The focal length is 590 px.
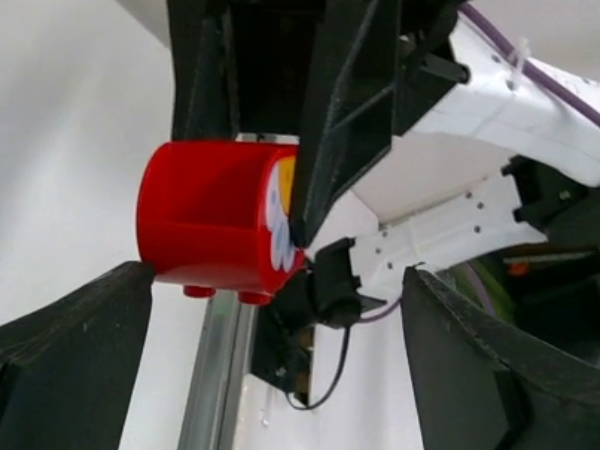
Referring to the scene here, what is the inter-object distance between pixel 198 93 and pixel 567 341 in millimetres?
4270

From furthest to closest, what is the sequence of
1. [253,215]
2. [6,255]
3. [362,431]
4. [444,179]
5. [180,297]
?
1. [444,179]
2. [362,431]
3. [180,297]
4. [6,255]
5. [253,215]

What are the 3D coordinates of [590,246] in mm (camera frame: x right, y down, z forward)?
(259, 19, 522)

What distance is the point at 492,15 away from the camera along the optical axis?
682mm

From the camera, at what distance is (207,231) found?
0.464 feet

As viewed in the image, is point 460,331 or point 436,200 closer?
point 460,331

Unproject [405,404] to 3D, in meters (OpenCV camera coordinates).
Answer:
(0.164, 0.278, 0.913)

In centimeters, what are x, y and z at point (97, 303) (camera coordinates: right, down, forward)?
(-3.9, 1.5, 11.2)

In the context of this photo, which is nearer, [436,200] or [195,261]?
[195,261]

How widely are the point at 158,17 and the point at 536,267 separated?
3.858 metres

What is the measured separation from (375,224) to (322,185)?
87.0 cm

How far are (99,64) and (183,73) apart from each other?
50.0cm

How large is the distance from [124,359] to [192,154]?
0.054m

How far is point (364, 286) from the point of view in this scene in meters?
0.629

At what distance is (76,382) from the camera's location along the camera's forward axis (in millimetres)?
103

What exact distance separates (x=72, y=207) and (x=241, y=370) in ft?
0.815

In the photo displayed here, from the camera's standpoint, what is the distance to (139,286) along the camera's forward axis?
0.142 metres

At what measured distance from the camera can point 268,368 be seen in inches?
26.38

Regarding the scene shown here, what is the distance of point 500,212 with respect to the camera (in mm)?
532

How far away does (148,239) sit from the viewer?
14.5 centimetres

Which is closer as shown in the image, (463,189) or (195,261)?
(195,261)

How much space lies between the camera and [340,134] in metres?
0.195

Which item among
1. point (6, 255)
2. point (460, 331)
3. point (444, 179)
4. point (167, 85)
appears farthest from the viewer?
point (444, 179)
